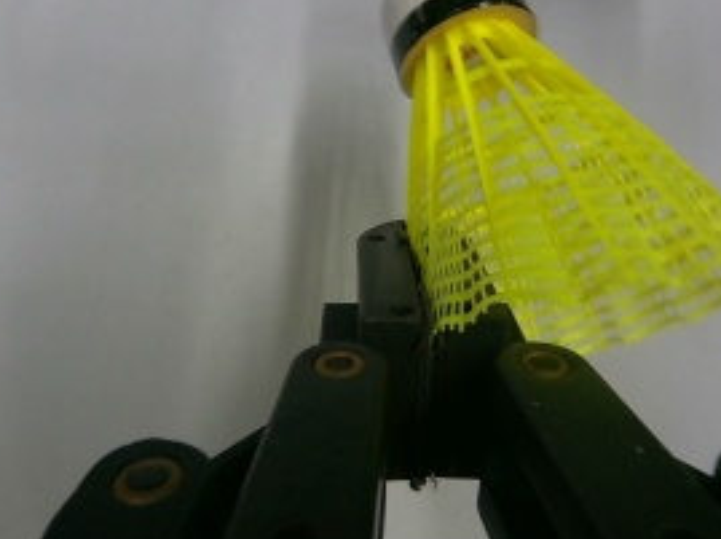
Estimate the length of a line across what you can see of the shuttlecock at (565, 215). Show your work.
True size: about 3.5 cm
Edge pixels: (495, 301), (641, 123)
Apparent size = sqrt((641 - 495)^2 + (301 - 123)^2) = 230 px
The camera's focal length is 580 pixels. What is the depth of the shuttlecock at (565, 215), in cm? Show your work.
Depth = focal length * true size / apparent size = 580 * 3.5 / 230 = 8.8 cm
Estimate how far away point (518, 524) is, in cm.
6.9
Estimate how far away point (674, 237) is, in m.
0.08
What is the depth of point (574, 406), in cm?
6.7
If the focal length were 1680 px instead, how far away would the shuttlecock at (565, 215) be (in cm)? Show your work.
Depth = focal length * true size / apparent size = 1680 * 3.5 / 230 = 25.6 cm
